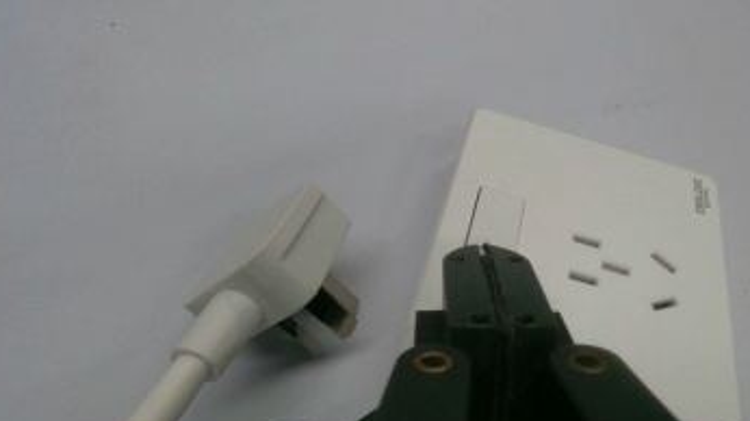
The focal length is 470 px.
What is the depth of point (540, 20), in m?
0.229
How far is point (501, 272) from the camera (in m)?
0.092
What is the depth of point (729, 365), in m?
0.121
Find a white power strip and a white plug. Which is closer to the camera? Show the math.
White power strip: at (608, 215), depth: about 13.9 cm
White plug: at (269, 281), depth: about 10.1 cm
Compare the depths: 10.1 < 13.9
Answer: white plug
